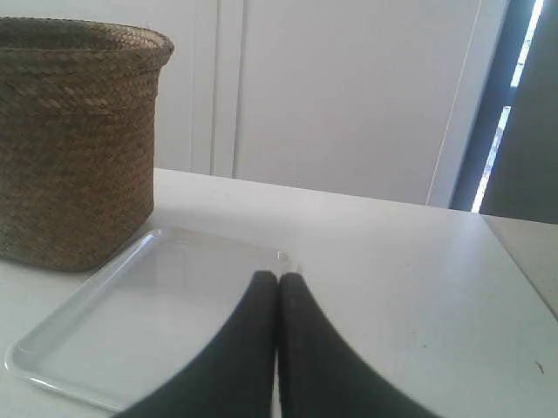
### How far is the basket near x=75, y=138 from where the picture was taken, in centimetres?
38.8 centimetres or so.

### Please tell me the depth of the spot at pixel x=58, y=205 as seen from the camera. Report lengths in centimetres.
It's roughly 41.9 centimetres from the lens.

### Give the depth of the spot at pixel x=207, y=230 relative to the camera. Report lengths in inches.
22.6 inches or so.

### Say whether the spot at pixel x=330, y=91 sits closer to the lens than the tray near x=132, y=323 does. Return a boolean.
false

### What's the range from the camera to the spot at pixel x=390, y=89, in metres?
Somewhere near 0.810 metres.

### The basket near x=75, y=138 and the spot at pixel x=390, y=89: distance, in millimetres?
Roughly 594 millimetres.

